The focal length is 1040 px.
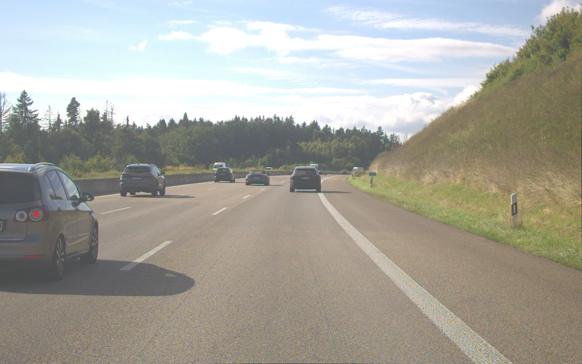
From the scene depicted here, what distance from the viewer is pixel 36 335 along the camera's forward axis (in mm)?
9382

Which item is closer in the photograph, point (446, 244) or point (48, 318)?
point (48, 318)

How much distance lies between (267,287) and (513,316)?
369cm

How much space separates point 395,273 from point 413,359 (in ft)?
22.3

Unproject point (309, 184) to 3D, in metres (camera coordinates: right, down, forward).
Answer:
(1.21, 0.38, 62.63)

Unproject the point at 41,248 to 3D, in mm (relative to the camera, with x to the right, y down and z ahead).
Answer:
(-2886, 809, 12121)

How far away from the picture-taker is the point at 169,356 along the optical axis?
28.0 feet

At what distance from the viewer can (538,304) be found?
11.8 metres

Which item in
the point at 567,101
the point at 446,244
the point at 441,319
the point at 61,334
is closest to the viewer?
the point at 61,334

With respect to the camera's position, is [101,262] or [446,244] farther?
[446,244]

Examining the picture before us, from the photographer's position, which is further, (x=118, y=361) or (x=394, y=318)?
(x=394, y=318)

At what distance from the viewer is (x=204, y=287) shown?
1328 centimetres

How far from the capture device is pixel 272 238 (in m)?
22.0

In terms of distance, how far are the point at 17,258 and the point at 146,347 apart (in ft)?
11.0

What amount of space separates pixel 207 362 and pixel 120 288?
517 cm

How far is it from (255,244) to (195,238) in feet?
6.91

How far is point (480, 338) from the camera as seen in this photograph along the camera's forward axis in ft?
31.0

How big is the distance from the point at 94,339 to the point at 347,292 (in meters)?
4.41

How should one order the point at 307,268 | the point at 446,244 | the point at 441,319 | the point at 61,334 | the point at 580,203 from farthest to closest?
the point at 580,203 → the point at 446,244 → the point at 307,268 → the point at 441,319 → the point at 61,334

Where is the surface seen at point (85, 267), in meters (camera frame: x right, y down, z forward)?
(-2.88, 1.24, 14.69)

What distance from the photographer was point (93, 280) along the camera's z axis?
46.1ft

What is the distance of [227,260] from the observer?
17217 mm

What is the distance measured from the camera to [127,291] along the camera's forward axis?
1280 centimetres
